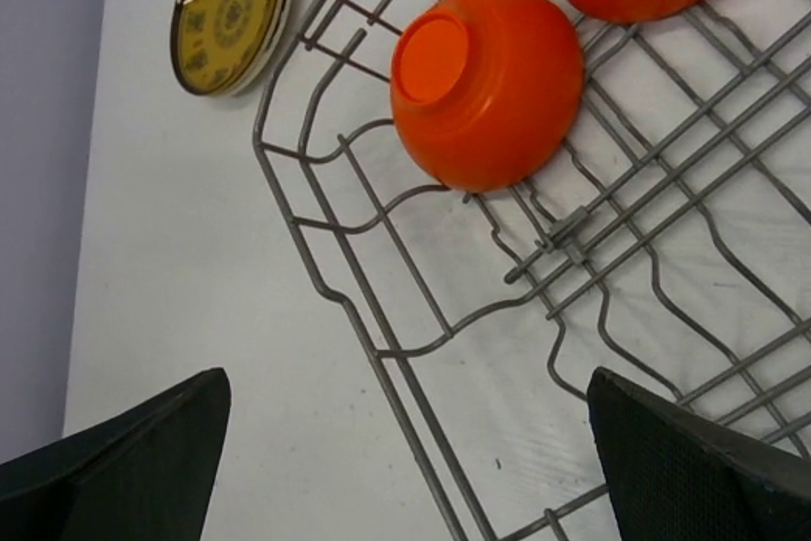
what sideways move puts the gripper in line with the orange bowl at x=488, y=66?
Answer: right 0.038 metres
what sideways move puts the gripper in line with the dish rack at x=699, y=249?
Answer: right 0.132 metres
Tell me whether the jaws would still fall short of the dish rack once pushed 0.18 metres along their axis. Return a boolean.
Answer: false
